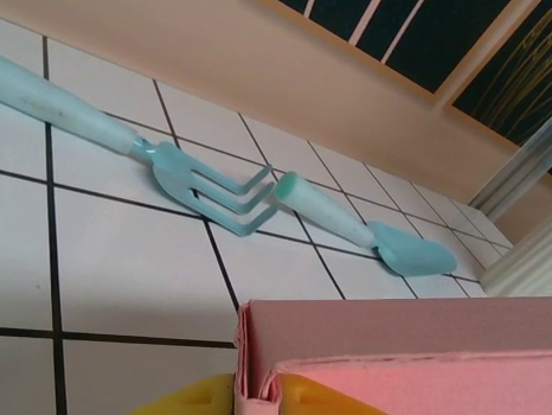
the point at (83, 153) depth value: 29.0 centimetres.
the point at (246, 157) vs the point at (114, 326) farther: The point at (246, 157).
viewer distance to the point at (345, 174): 54.5 centimetres.
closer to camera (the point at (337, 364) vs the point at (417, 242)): The point at (337, 364).
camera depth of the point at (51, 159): 26.6 centimetres.
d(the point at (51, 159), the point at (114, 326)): 11.9 centimetres.
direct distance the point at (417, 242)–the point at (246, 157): 18.3 centimetres.
